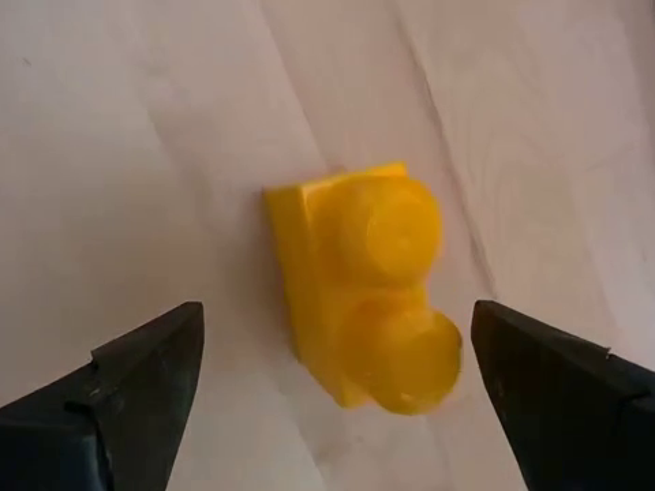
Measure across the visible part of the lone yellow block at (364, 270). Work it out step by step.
Actual size ≈ 6.0 cm
Edges: (344, 174), (394, 413)
Size in the image = √((394 - 344)² + (413 - 174)²) = 244 px
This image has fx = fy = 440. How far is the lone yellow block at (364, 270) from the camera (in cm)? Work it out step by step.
Depth = focal length · actual size / size in the image = 440 · 6.0 / 244 = 10.8 cm
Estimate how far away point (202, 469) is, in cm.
15.2
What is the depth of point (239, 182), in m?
0.14
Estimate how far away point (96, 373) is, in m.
0.07
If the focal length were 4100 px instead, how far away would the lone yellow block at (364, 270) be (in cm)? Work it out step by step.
Depth = focal length · actual size / size in the image = 4100 · 6.0 / 244 = 100.8 cm
